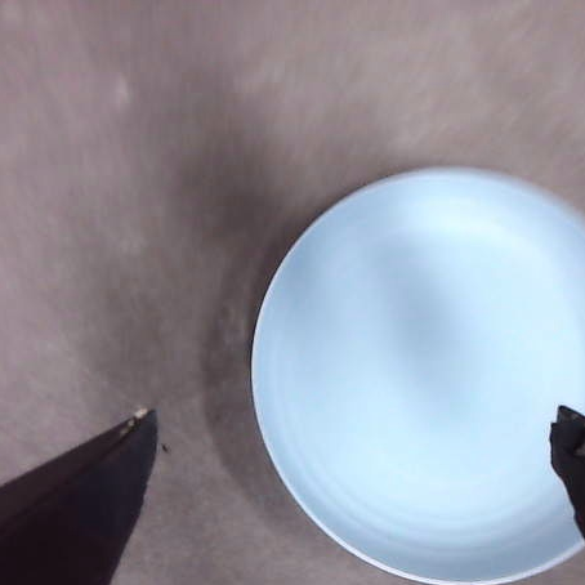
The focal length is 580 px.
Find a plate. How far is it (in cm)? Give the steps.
Location: (456, 373)
Opposite edges: (338, 542), (568, 206)
Size in pixels = √((568 − 338)² + (542 − 206)²) = 407 px
True size ≈ 21.2 cm
Depth = focal length × true size / size in pixels = 580 × 21.2 / 407 = 30.2 cm
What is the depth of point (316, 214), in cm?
33.4
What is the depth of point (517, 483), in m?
0.299
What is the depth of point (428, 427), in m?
0.305
